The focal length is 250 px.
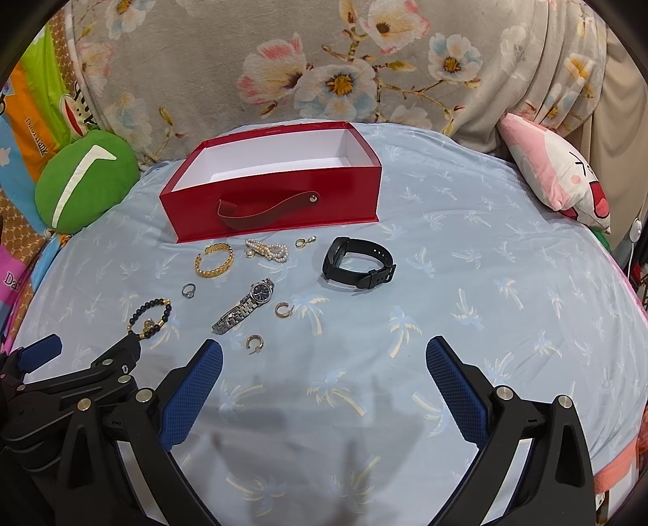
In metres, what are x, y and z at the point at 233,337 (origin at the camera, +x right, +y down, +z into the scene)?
(-0.098, 0.069, 0.247)

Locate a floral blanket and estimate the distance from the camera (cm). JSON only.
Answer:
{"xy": [324, 60], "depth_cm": 44.4}

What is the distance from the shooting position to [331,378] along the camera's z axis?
0.21m

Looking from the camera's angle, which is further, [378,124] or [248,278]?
[378,124]

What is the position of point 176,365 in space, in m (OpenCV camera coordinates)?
(-0.159, 0.099, 0.221)

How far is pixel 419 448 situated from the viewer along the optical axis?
163mm

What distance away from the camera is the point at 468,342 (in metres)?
0.23

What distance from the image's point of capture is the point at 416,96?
52.6 centimetres

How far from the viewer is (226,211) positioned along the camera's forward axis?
1.031 feet

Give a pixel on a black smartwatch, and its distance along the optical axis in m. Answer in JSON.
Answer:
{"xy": [358, 262], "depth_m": 0.316}

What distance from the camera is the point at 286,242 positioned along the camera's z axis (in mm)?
348

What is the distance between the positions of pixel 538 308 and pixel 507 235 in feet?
0.52

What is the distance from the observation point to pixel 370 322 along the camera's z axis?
0.26m

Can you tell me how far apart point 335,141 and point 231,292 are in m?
0.40

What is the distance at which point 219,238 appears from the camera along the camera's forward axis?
13.82 inches

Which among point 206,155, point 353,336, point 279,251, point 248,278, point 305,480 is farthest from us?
point 206,155

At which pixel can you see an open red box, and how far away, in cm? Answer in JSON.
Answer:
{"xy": [276, 202], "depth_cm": 33.6}

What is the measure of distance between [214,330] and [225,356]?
0.03 meters

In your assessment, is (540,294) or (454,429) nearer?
(454,429)

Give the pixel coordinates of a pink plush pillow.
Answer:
(554, 170)

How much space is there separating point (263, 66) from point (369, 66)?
0.841 ft
